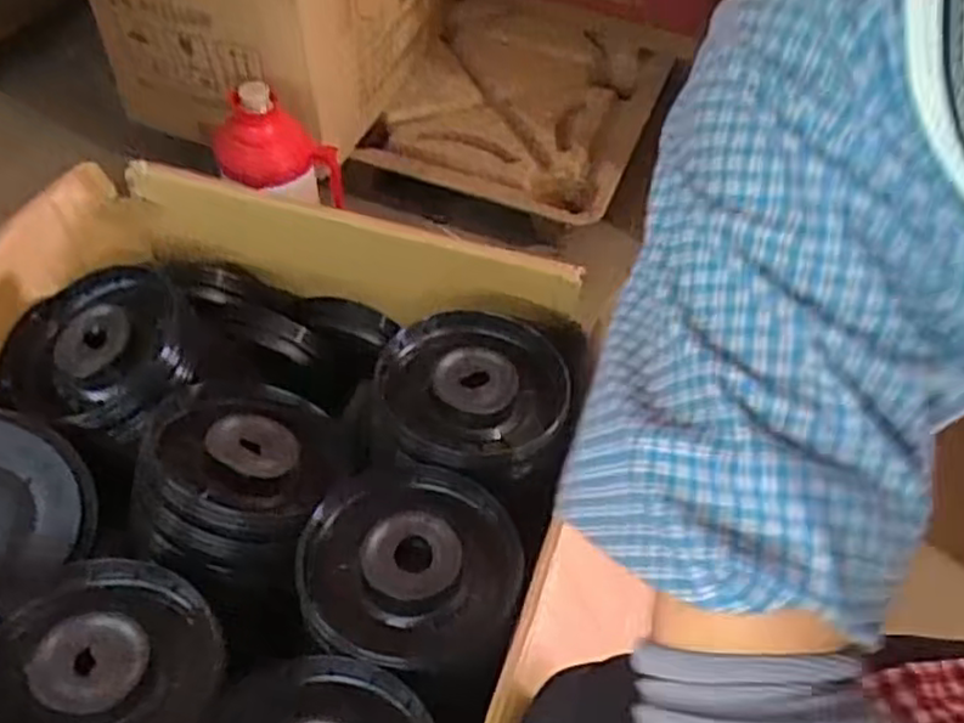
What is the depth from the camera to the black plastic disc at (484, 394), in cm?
62.7
